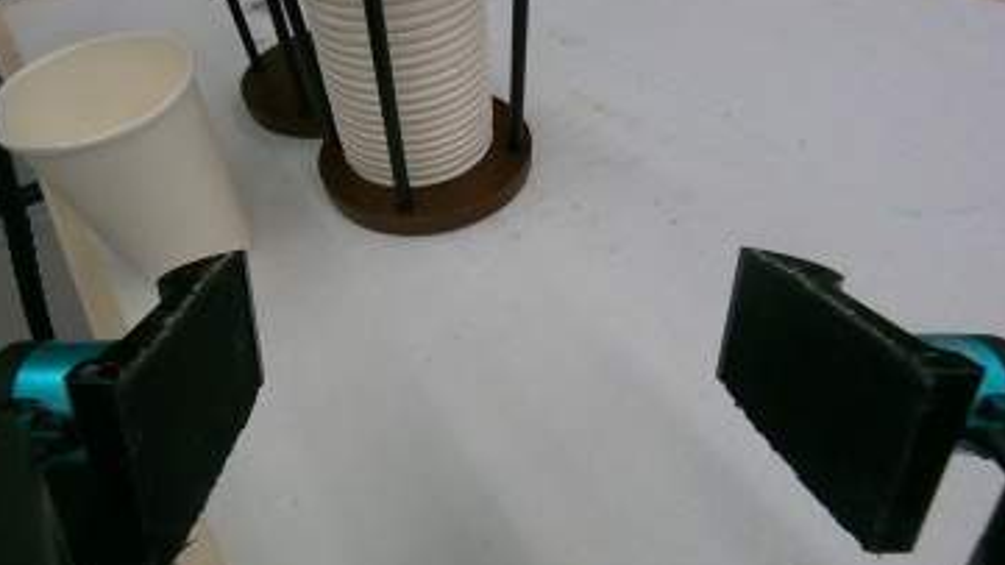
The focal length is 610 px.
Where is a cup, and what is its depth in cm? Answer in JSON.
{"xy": [115, 137], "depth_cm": 19.6}
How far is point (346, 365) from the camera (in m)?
0.237
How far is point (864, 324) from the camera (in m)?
0.076
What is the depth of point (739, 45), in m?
0.350
